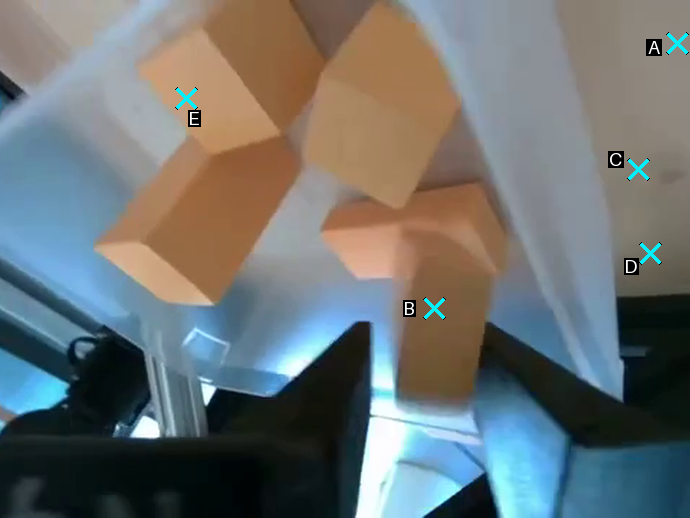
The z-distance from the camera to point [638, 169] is 0.119 m.
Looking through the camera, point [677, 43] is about 0.093 m away.
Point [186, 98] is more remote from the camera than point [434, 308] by 0.030 m.
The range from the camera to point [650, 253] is 0.139 m.
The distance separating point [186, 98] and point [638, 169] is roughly 0.121 m.
